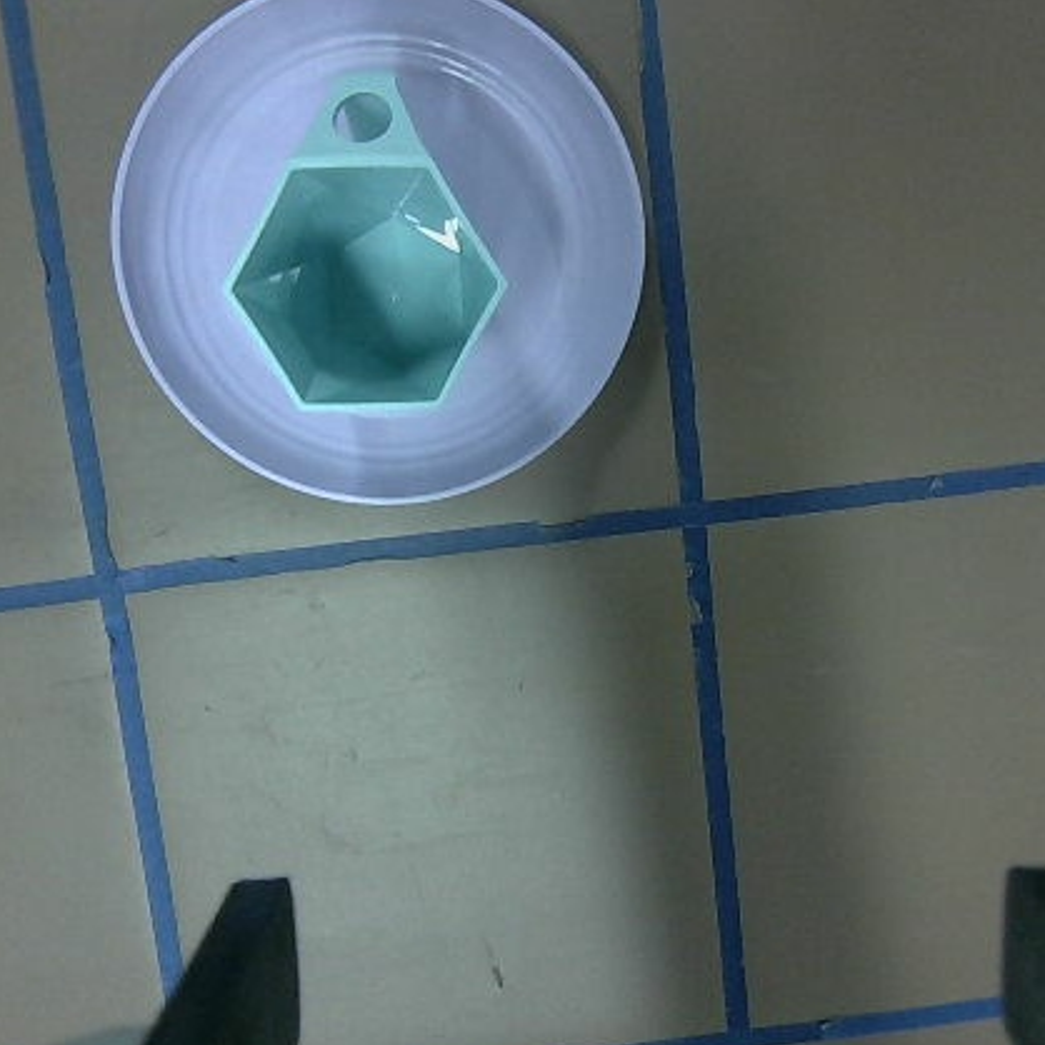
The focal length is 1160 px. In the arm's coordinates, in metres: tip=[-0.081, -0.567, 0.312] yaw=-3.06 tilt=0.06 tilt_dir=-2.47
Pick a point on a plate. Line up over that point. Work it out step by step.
Plate: at (513, 121)
Going straight down, the gripper lands at: (549, 558)
Error right in the image ~ -0.011 m
Error up in the image ~ 0.174 m
Image right, in the arm's axes = (cos(yaw), sin(yaw)) = (cos(-3.06), sin(-3.06)) = (-0.997, -0.082)
Image up, in the arm's axes = (-sin(yaw), cos(yaw)) = (0.082, -0.997)
Move = error right * image right + error up * image up = -0.011 * (-0.997, -0.082) + 0.174 * (0.082, -0.997) = (0.025, -0.173) m
Target = tip + move = (-0.081, -0.567) + (0.025, -0.173) = (-0.056, -0.740) m
Distance to move = sqrt(0.025**2 + (-0.173)**2) = 0.175 m
Lined up before moving (within 0.02 m)? 0.175 >= 0.02, so no
